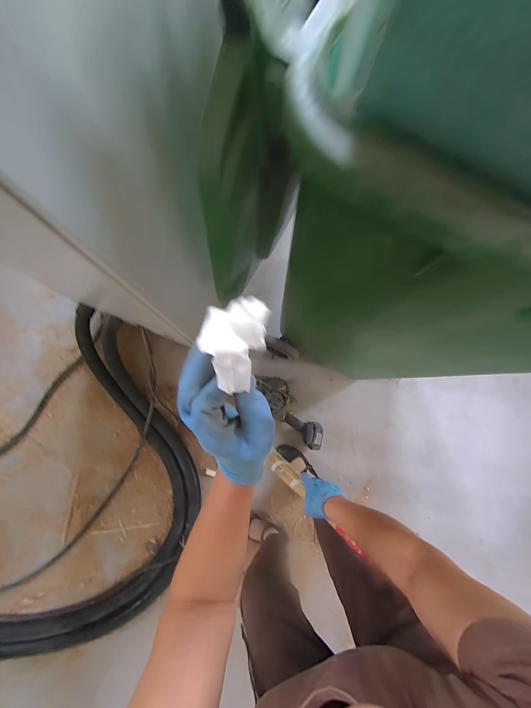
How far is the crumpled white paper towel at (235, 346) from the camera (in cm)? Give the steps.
Edge pixels: (239, 297), (239, 393)
True size ≈ 8.4 cm
Apparent size = 393 - 297 = 96 px
Focal length ≈ 250 px
Depth = focal length · true size / apparent size = 250 · 8.4 / 96 = 21.9 cm
